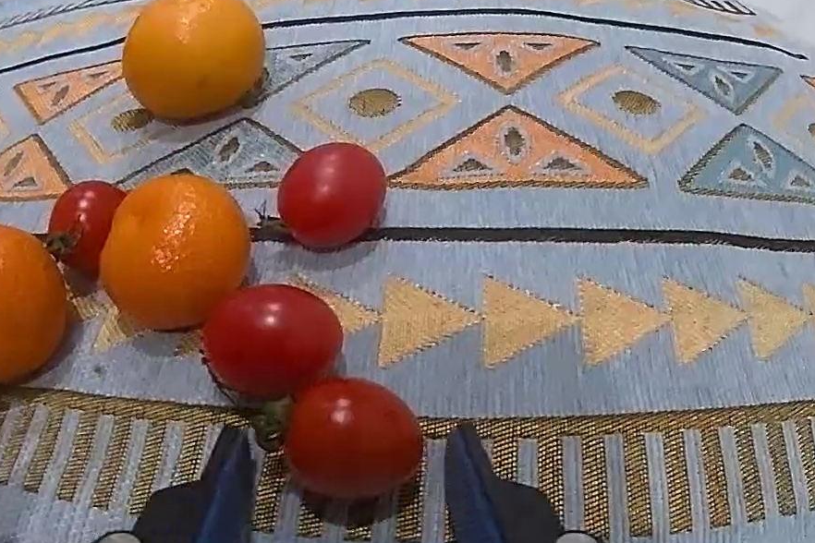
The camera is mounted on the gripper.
Operator: 2.6 inches of clearance, enough for the cherry tomato at pixel column 351, row 442?
Robot: yes
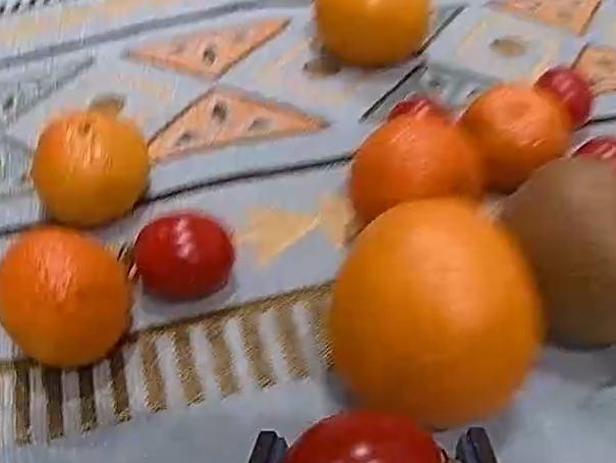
Operator: 3.8 inches of clearance, enough for the large orange at pixel column 438, row 310?
Robot: yes
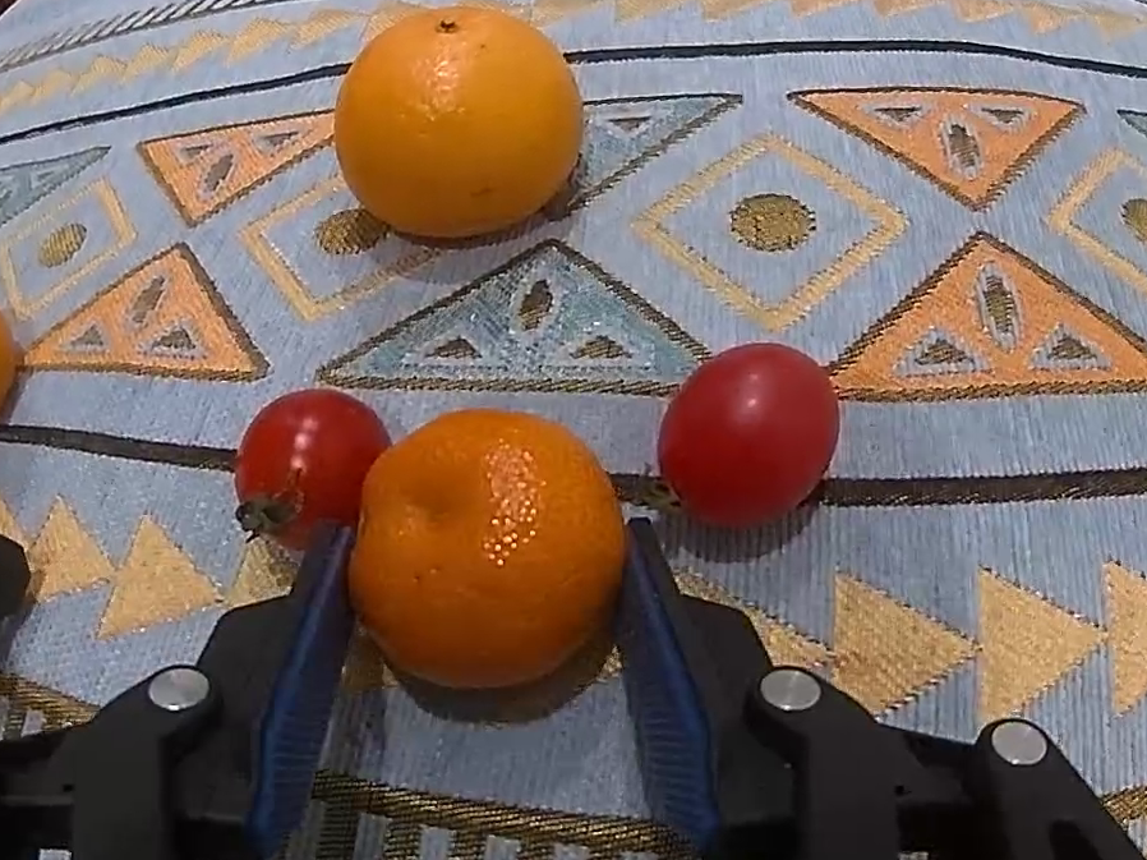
Operator: 2 inches of clearance, enough for the big orange at pixel column 489, row 550?
Robot: yes
